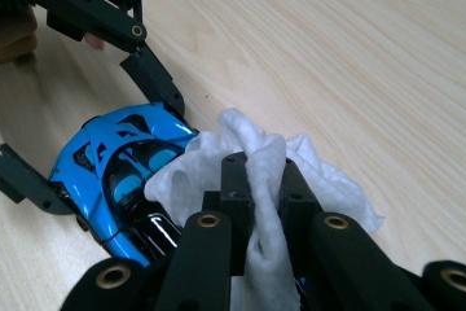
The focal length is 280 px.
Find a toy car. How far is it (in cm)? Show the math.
Location: (127, 141)
Endpoints: (89, 228), (187, 125)
Apparent span = sqrt((187 - 89)^2 + (228 - 125)^2) = 142 px
Real span: about 6.3 cm
Depth = focal length * real span / apparent span = 280 * 6.3 / 142 = 12.4 cm
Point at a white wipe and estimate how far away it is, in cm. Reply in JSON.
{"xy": [263, 289], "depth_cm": 7.1}
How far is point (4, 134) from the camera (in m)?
0.158
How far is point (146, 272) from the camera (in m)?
0.057
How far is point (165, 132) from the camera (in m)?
0.137
